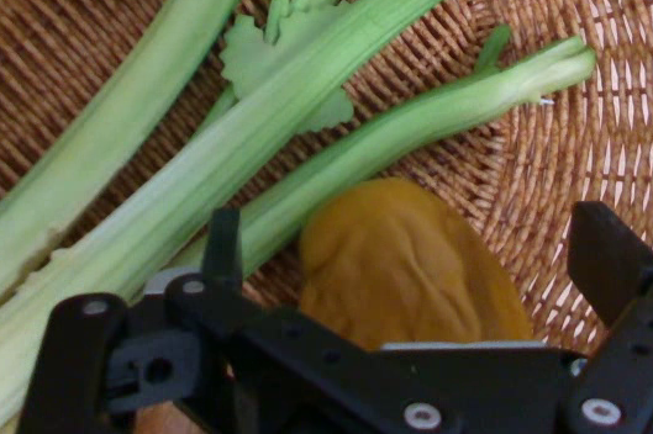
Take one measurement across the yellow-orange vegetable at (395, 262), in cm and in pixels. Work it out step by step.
Real span: about 5.2 cm
Edges: (299, 268), (494, 256)
Span in the image = sqrt((494 - 299)^2 + (268 - 256)^2) = 195 px
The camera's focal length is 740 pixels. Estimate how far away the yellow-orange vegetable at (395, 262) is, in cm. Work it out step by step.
Depth = focal length * real span / span in the image = 740 * 5.2 / 195 = 19.7 cm
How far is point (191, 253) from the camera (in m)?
0.20
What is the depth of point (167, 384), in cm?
13.3
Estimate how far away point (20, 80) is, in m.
0.22
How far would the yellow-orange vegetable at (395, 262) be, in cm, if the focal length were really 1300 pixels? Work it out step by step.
Depth = focal length * real span / span in the image = 1300 * 5.2 / 195 = 34.7 cm
